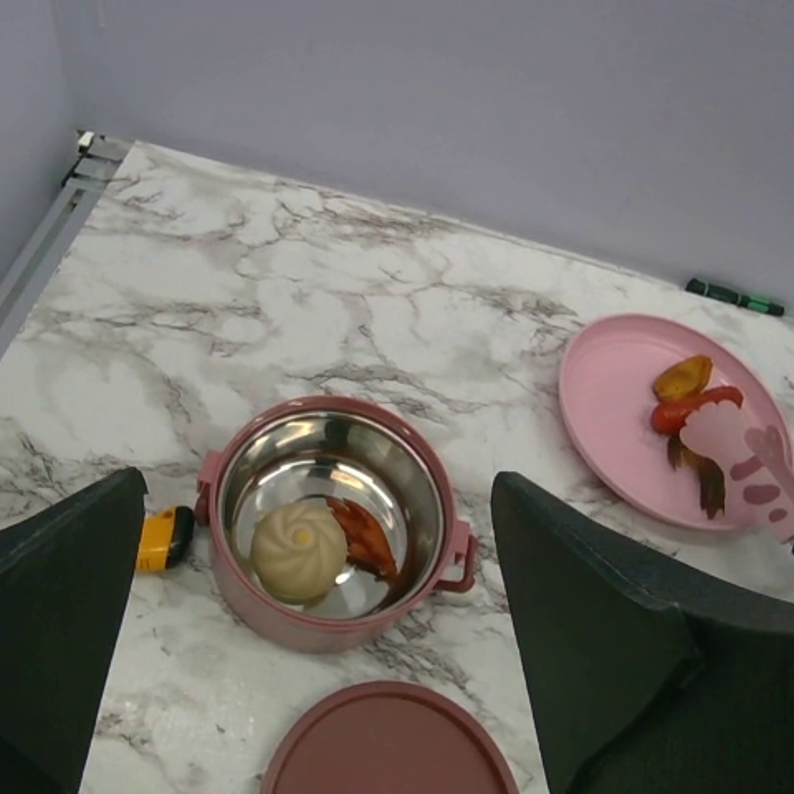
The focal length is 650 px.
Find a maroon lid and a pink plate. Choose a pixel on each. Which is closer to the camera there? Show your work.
Maroon lid: pixel (397, 736), depth: about 37.2 cm
Pink plate: pixel (614, 359), depth: about 56.3 cm
Compare the depths: 37.2 < 56.3
Answer: maroon lid
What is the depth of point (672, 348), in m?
0.579
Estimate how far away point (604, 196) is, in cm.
58.9
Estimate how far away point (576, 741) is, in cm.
9.7
